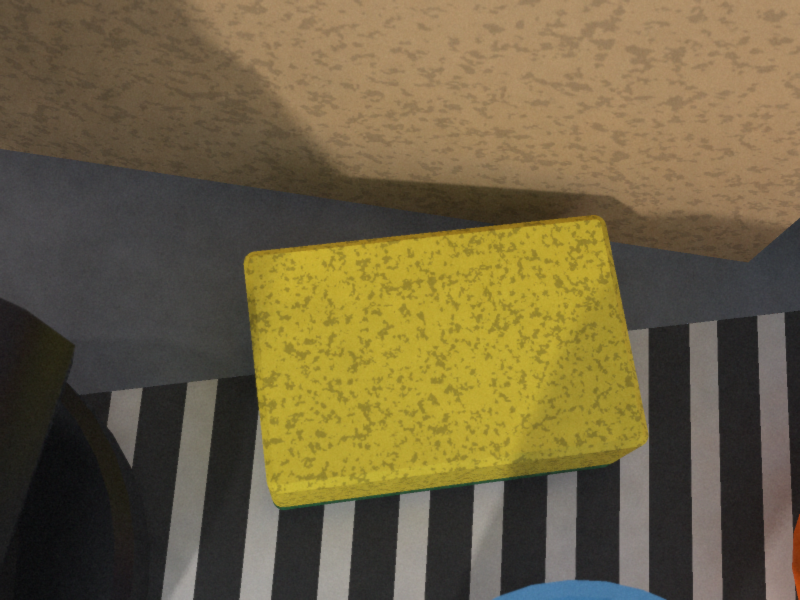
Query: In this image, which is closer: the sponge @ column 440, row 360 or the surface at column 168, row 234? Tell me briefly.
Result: That would be the sponge @ column 440, row 360.
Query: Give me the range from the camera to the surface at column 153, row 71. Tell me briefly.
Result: Close to 27.2 cm.
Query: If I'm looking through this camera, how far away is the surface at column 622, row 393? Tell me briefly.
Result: Maybe 28.4 cm.
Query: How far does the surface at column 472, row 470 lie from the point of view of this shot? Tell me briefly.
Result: Close to 28.2 cm.
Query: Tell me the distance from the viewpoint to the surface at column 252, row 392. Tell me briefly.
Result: Looks like 31.8 cm.
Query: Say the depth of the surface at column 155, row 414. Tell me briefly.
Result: Around 31.4 cm.
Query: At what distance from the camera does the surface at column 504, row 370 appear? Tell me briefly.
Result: Roughly 28.3 cm.
